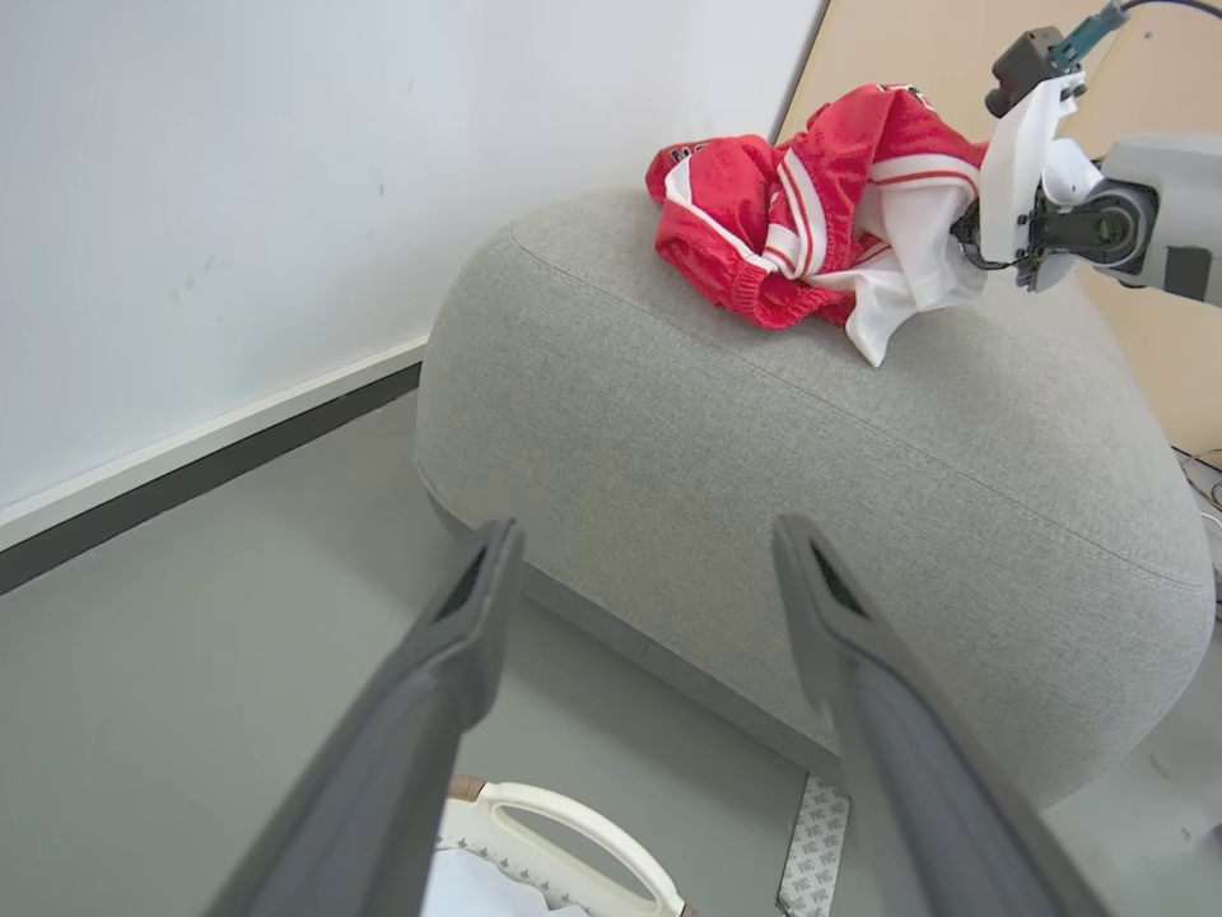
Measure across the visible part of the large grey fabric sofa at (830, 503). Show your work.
True span ≈ 54.1 cm
Edge pixels: (416, 412), (1212, 588)
Span in the image = √((1212 - 416)² + (588 - 412)²) = 815 px
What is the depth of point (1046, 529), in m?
0.34
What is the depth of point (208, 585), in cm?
51.4
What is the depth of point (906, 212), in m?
0.36
